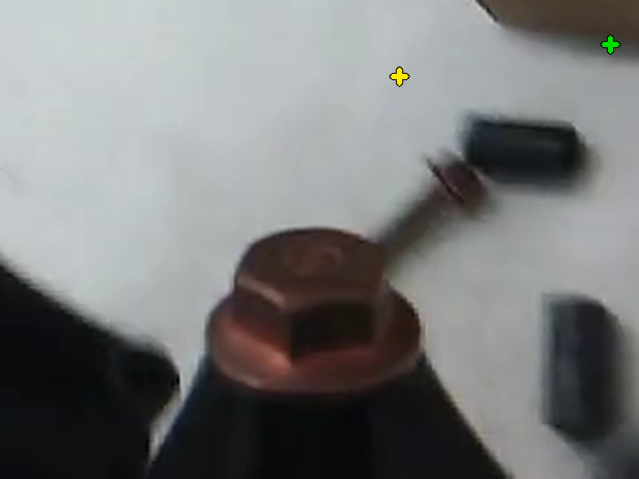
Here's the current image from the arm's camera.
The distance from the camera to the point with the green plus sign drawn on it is 31 centimeters.
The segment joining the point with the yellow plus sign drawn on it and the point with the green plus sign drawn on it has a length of 6 centimeters.
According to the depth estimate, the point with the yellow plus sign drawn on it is 34 centimeters from the camera.
